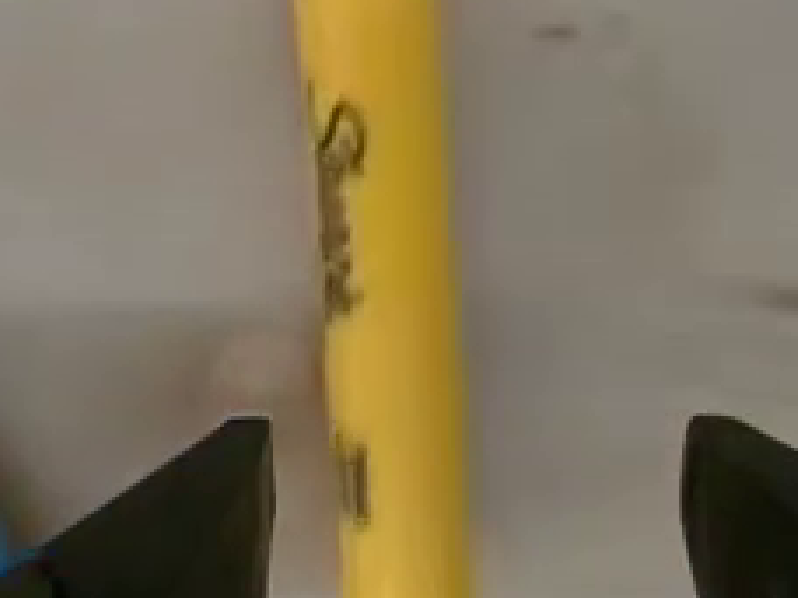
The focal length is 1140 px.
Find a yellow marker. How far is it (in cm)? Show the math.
Position in the image: (365, 152)
Edges: (313, 150), (449, 142)
Size in pixels = √((449 − 313)² + (150 − 142)²) = 136 px
Real size ≈ 1.7 cm
Depth = focal length × real size ÷ size in pixels = 1140 × 1.7 ÷ 136 = 14.2 cm
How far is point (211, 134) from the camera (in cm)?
14.9
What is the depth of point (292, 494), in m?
0.165
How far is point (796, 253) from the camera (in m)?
0.154
